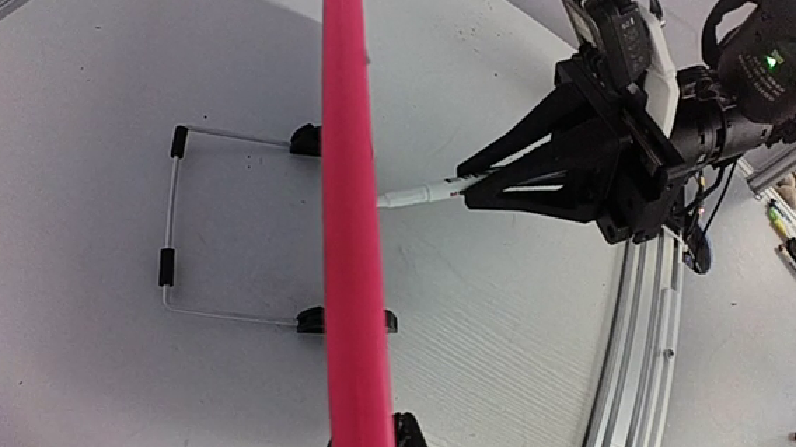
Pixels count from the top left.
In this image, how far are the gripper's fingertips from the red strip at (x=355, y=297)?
5 cm.
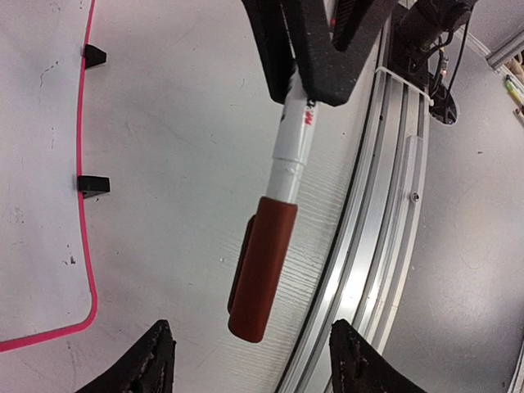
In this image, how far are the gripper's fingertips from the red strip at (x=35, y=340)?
15 cm.
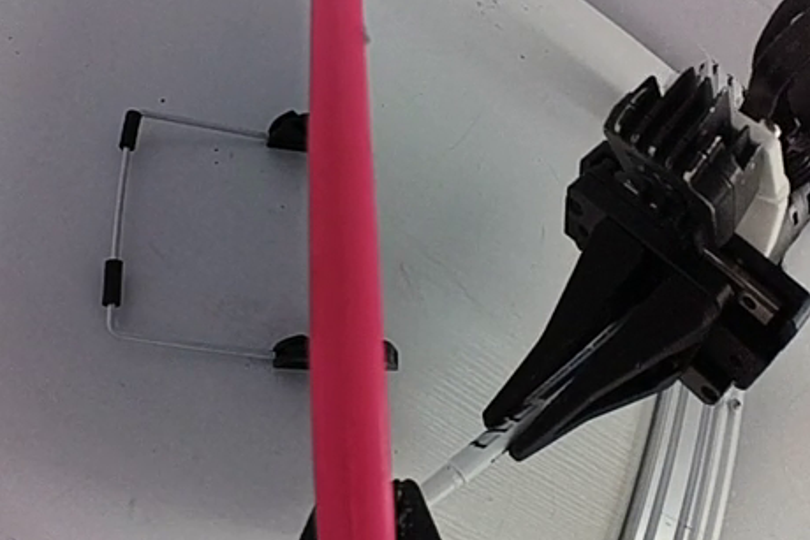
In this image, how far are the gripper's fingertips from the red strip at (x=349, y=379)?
5 cm.
